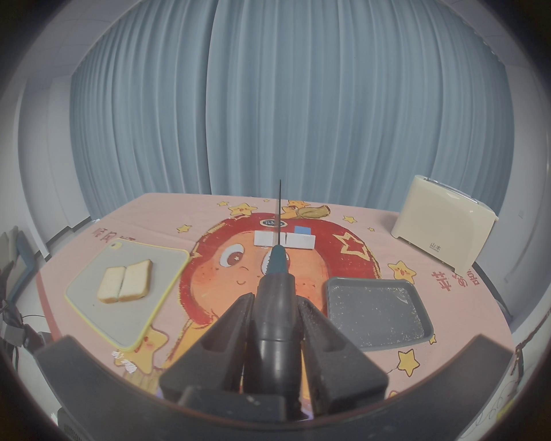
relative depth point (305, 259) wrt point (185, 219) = -11 cm
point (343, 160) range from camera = 85 cm
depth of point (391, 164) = 78 cm
